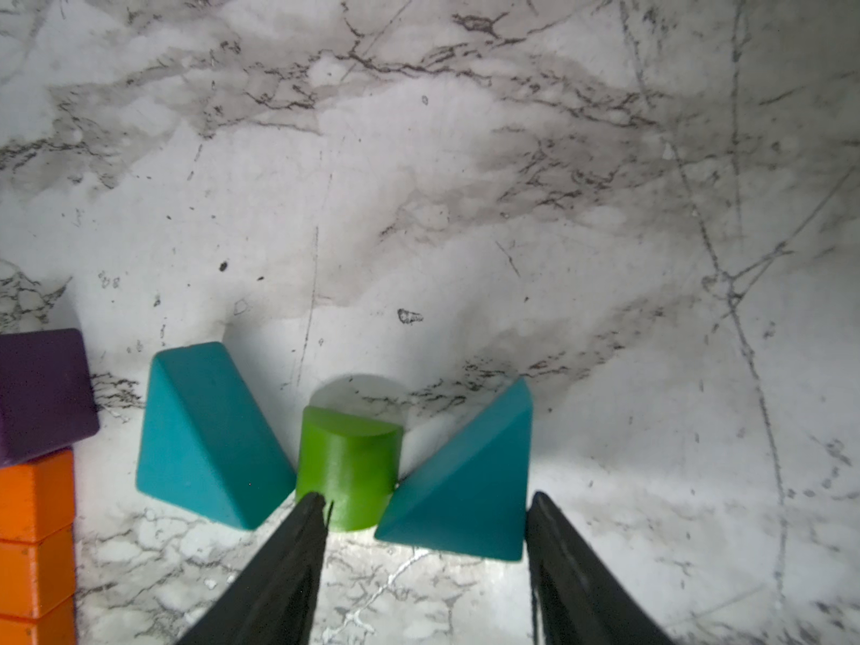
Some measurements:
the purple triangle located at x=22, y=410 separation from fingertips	15 cm
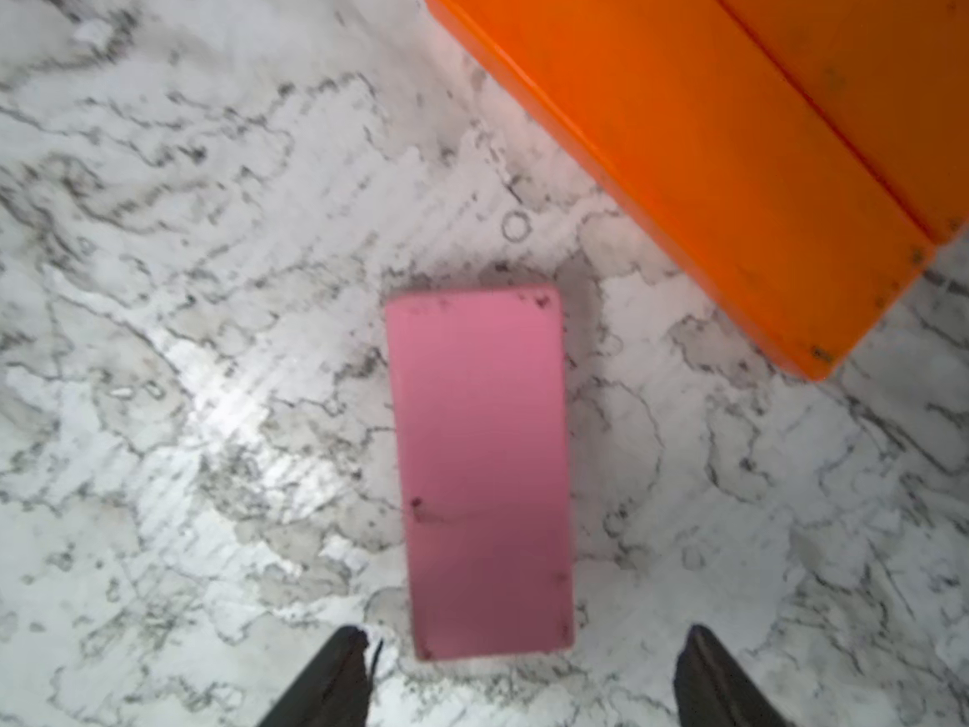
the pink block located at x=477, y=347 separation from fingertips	5 cm
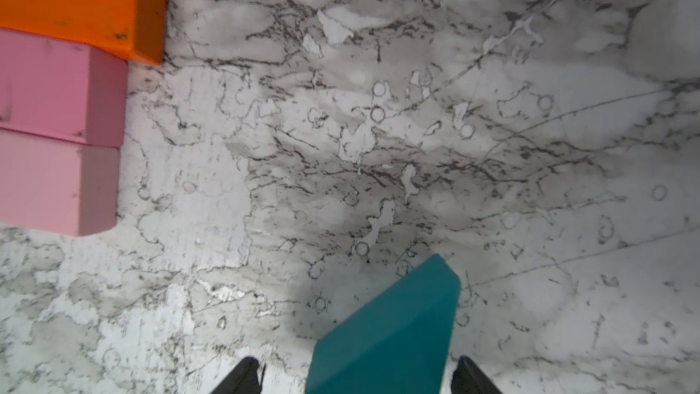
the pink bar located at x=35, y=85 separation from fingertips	14 cm
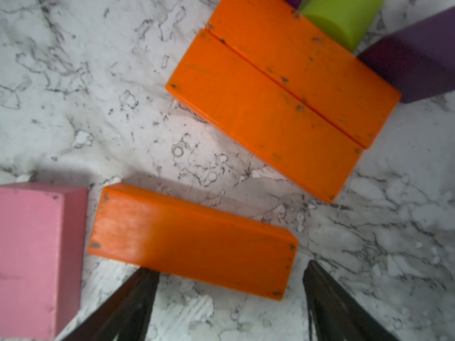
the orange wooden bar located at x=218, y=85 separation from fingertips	8 cm
